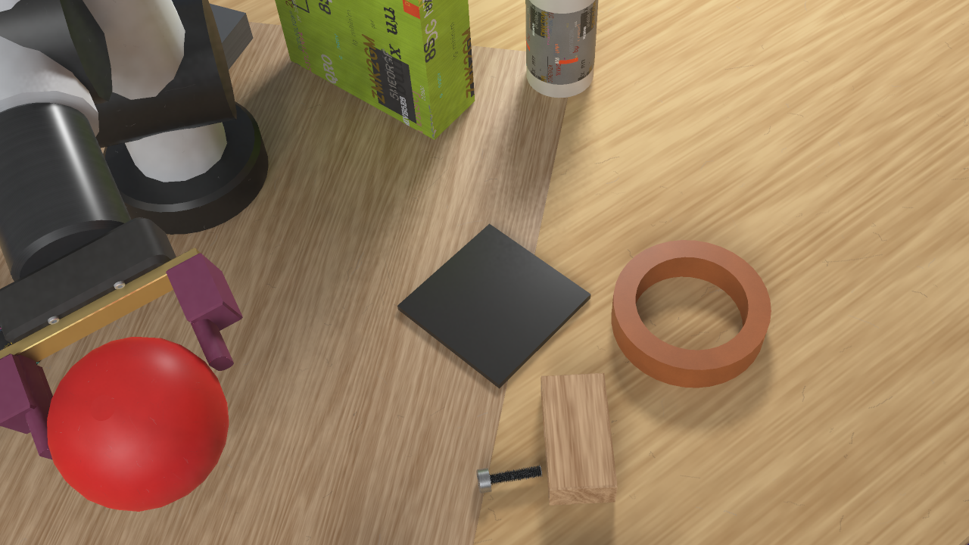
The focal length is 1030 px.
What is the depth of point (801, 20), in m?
0.893
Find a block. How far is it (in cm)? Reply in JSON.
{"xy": [577, 440], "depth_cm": 64.3}
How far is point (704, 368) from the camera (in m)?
0.671
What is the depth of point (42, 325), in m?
0.475
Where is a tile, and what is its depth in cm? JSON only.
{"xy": [493, 304], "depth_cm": 72.8}
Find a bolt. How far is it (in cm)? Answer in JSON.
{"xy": [504, 476], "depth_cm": 64.7}
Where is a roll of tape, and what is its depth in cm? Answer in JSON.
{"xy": [710, 270], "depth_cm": 72.8}
